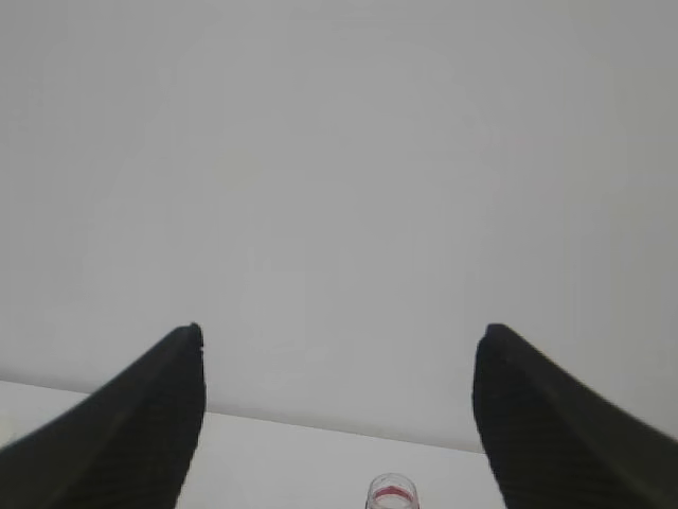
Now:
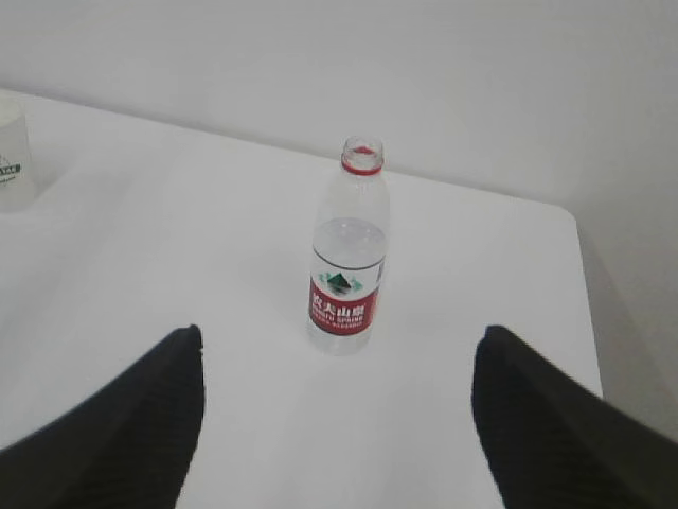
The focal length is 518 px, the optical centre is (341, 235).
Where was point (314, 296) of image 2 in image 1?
out of view
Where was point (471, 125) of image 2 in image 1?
hidden
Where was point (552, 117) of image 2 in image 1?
[595, 374]
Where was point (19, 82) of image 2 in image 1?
[27, 380]
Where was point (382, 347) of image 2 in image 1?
out of view
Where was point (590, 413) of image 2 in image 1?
on the gripper
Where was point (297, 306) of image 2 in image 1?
out of view
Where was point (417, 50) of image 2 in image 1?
[432, 317]
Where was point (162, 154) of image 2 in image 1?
hidden
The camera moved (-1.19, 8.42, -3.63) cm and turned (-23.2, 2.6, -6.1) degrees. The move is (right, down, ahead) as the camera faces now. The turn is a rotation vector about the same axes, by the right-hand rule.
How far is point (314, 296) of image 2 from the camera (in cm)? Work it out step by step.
Match in image 1: out of view, so can't triangulate
Depth by eye ≈ 46.2 cm
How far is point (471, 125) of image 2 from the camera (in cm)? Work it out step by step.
Match in image 1: hidden, so can't triangulate
Depth by eye ≈ 69.0 cm
